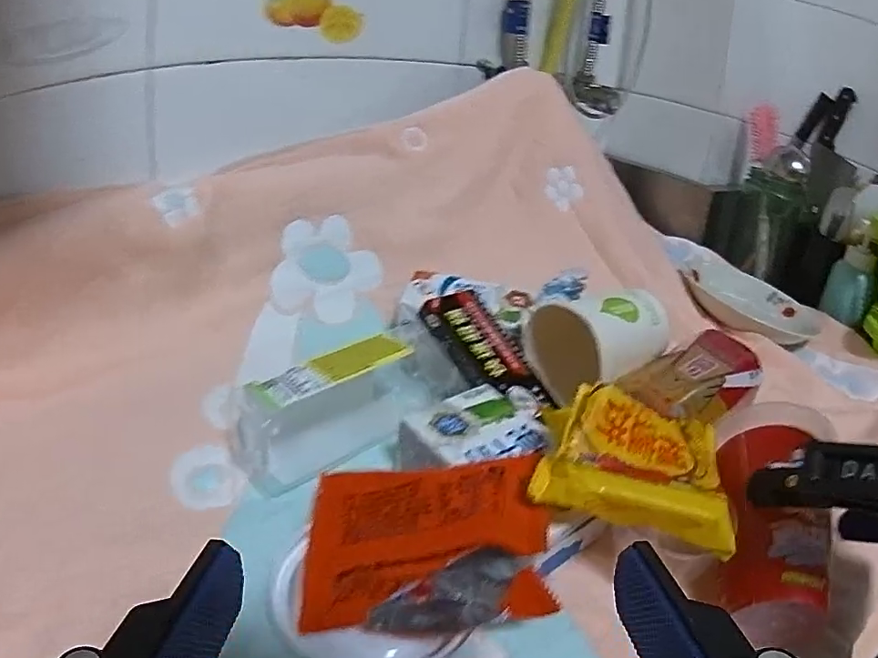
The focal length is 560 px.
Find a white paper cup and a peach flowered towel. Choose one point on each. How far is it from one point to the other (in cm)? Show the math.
White paper cup: at (594, 339), depth ≈ 30.8 cm
Peach flowered towel: at (2, 409), depth ≈ 32.0 cm
Gap in the image plane ≈ 40.3 cm
Depth gap = 32.0 − 30.8 = 1.2 cm
Total distance = √(gap in the image plane² + depth gap²) = √(40.3² + 1.2²) = 40.3 cm
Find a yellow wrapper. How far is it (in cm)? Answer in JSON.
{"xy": [634, 466], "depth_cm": 22.6}
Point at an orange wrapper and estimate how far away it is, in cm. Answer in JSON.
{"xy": [381, 532], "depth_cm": 24.1}
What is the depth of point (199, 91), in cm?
36.9
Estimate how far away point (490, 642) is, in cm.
23.7
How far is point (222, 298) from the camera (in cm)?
42.3
